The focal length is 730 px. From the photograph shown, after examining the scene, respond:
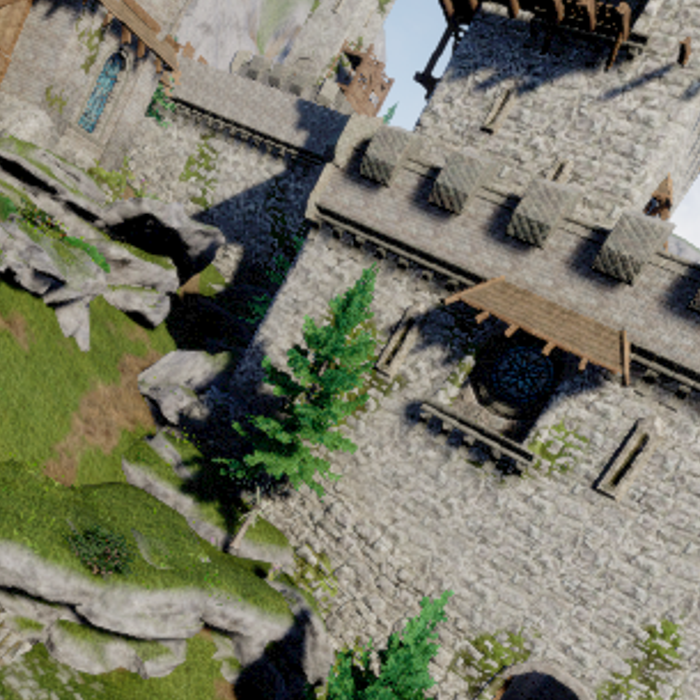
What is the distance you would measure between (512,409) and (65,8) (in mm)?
25341

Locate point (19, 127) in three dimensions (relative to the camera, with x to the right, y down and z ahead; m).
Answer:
(-14.52, -9.65, 31.67)

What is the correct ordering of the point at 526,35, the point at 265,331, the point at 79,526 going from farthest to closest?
the point at 526,35 → the point at 265,331 → the point at 79,526

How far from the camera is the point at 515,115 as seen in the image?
34348 millimetres

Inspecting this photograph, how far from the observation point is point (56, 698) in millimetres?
16856

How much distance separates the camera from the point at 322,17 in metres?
75.1

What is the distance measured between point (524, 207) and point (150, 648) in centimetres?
1860

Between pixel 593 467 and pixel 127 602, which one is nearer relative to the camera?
pixel 127 602

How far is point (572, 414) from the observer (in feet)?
85.0

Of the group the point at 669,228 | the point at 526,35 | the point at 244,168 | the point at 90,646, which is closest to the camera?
the point at 90,646

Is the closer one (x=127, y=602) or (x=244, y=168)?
(x=127, y=602)

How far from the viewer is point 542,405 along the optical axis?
26.7 metres

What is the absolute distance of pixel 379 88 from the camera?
7776 cm

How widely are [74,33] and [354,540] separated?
24.6m

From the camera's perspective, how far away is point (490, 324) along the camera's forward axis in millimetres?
27378

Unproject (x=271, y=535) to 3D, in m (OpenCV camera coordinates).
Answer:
(-2.93, 6.94, 26.53)

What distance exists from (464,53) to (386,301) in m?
13.2

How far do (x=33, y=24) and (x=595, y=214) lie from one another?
83.1 ft

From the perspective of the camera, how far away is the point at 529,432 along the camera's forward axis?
85.7ft

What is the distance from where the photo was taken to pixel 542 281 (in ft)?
87.6

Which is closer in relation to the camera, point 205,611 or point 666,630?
point 205,611

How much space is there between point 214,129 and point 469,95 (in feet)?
65.1

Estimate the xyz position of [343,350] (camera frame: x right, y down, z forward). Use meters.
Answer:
(-0.39, 0.13, 24.36)
